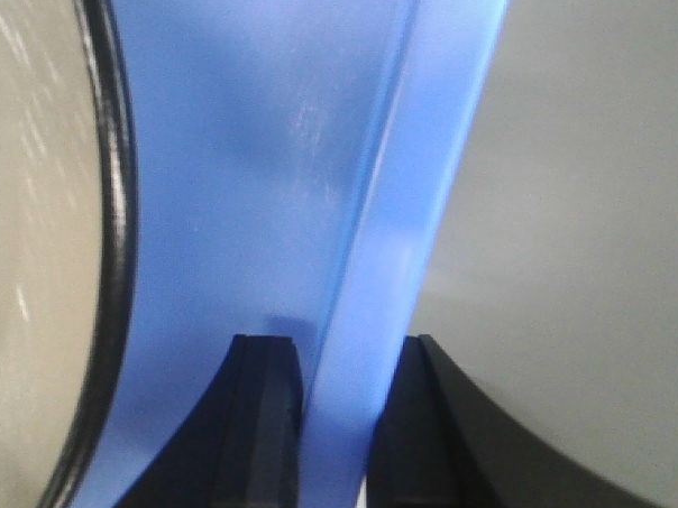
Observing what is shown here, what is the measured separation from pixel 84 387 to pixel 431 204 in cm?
9.9

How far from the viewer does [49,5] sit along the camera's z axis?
109 millimetres

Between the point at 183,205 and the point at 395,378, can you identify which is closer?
the point at 395,378

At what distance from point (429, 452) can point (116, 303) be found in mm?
96

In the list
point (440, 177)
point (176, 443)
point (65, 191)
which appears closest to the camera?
point (176, 443)

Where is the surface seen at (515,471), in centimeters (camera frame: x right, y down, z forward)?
(2.1, 2.6, 6.7)

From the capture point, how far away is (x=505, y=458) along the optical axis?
7.1 cm

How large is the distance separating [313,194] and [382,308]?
80mm

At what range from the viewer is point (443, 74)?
4.10 inches

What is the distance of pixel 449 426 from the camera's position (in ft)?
0.265

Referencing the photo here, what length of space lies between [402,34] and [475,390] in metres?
0.086

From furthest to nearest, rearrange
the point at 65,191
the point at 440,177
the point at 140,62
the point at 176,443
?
the point at 140,62, the point at 65,191, the point at 440,177, the point at 176,443

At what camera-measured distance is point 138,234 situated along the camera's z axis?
16.0cm

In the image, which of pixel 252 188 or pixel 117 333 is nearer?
pixel 117 333

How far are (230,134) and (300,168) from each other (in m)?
0.026

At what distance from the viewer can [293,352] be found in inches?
4.07

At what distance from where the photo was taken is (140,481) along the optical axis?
72 mm

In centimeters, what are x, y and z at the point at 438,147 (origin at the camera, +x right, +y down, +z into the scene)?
(1.8, -2.0, 10.1)

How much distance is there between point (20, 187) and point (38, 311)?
32mm

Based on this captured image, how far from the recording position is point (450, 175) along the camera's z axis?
0.330ft

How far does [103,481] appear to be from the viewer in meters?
0.176

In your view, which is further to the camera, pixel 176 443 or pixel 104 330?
pixel 104 330

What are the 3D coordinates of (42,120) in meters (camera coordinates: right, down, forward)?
(-0.070, -0.031, 0.129)
